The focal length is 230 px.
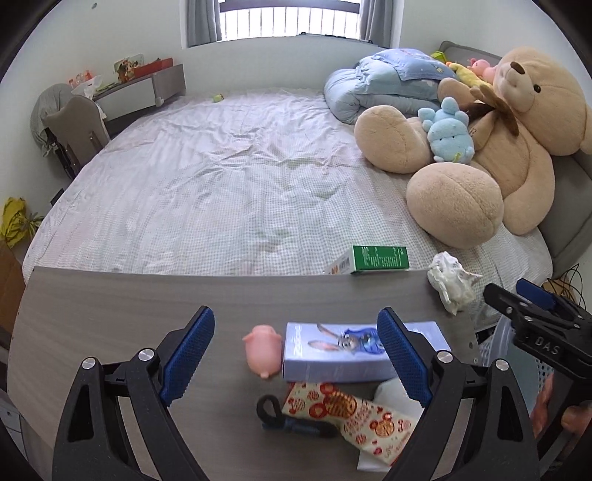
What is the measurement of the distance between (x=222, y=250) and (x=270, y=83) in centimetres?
138.5

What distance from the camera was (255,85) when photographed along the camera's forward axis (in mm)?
1229

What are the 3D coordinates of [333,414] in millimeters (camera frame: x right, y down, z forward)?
(31, 139, 151)

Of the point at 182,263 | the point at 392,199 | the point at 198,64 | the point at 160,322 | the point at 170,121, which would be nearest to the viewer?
the point at 160,322

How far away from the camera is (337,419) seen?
14.9 cm

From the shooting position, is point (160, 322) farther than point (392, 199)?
No

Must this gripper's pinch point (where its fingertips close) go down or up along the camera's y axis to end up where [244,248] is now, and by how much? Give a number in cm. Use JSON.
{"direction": "up", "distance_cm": 3.4}

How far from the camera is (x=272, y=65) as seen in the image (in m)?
1.13

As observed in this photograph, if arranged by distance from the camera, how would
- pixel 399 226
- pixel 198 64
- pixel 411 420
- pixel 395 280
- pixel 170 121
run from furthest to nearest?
pixel 198 64 > pixel 170 121 > pixel 399 226 > pixel 395 280 > pixel 411 420

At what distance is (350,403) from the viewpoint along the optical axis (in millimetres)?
147

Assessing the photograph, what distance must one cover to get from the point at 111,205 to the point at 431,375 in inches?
28.18

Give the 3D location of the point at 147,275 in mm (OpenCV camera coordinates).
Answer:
(-191, 36, 245)

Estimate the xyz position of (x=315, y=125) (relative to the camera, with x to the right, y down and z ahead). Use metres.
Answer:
(0.072, -0.476, 0.792)

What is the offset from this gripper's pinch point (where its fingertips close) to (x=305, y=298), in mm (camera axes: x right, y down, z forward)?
(10, 19, 108)

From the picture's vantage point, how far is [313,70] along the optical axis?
116.7cm

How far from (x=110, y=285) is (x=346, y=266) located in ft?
1.05

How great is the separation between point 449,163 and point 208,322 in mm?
493

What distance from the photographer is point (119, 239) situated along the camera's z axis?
15.76 inches

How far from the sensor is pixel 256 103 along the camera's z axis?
97.7 cm

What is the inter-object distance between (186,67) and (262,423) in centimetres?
181.2

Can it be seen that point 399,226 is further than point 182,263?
Yes

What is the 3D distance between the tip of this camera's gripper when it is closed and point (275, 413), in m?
0.11

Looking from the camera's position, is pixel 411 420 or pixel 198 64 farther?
pixel 198 64

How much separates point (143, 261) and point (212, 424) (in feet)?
1.12

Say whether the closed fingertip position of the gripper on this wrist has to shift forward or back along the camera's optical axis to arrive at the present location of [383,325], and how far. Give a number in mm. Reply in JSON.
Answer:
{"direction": "back", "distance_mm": 27}

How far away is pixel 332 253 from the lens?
16.04 inches

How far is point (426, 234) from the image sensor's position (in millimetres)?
438
